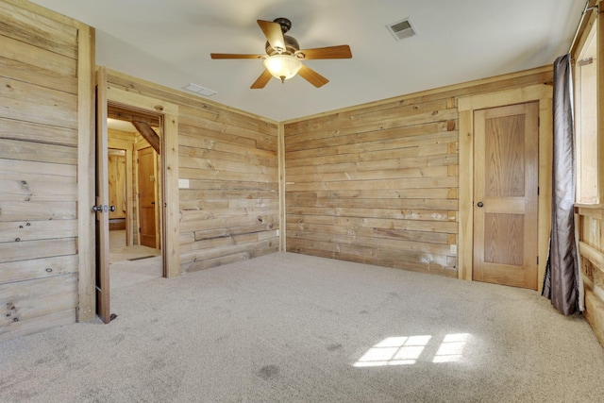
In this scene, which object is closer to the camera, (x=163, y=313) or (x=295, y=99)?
(x=163, y=313)

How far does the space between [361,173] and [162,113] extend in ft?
8.93

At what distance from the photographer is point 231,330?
2.13 meters

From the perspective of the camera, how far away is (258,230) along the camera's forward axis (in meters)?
4.73

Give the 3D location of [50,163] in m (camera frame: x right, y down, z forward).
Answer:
(-1.85, -0.28, 2.15)

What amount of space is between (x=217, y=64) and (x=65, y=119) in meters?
1.38

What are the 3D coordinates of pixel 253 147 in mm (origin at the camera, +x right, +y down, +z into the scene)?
(-772, -855, 4633)

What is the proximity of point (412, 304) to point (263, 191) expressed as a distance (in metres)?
2.94

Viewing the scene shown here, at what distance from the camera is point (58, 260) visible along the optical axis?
218 cm

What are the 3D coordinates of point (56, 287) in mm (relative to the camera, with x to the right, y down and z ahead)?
(-1824, 637, 2164)

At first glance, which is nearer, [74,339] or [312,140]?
[74,339]

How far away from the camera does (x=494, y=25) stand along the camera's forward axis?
226cm

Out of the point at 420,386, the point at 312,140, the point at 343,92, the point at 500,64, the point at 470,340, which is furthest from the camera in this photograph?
the point at 312,140

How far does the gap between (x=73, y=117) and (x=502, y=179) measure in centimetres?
406

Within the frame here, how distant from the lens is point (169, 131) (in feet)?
11.7

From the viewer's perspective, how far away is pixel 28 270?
2057 millimetres

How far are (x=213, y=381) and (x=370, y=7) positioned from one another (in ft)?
8.43

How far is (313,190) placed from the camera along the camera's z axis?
477 centimetres

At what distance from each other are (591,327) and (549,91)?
220 cm

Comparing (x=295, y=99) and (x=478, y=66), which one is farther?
(x=295, y=99)

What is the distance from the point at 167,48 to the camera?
8.54ft

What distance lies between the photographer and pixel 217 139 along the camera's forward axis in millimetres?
4102

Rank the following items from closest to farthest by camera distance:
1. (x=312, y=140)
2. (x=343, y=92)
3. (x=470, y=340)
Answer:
(x=470, y=340) → (x=343, y=92) → (x=312, y=140)
